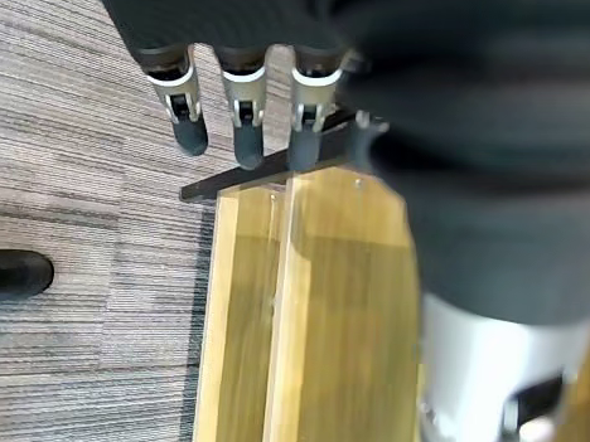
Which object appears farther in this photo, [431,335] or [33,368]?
[33,368]

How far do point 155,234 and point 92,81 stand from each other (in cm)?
24.4

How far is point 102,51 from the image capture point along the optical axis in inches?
23.66

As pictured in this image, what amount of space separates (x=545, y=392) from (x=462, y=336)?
0.021m

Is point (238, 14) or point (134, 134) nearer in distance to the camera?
point (238, 14)

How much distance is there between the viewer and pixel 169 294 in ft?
2.103

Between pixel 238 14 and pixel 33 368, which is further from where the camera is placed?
pixel 33 368

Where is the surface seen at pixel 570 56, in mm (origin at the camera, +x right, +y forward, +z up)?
(25, 36, 15)

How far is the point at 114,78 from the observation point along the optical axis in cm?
60.7

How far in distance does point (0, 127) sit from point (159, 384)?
0.432 m

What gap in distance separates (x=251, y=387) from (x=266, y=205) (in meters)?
0.273

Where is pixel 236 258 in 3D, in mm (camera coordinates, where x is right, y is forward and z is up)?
(-87, 586, -57)

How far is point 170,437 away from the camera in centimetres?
63.8

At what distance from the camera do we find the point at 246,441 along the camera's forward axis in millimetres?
580

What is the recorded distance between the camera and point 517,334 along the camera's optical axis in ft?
0.206

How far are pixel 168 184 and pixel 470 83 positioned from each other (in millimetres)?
644

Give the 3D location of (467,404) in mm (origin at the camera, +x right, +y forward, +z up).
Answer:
(34, 77, -36)

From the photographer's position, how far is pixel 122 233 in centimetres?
60.5

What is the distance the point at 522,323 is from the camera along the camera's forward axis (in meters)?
0.061

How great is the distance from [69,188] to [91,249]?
9.3 centimetres

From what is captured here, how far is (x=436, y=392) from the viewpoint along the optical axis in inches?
3.17
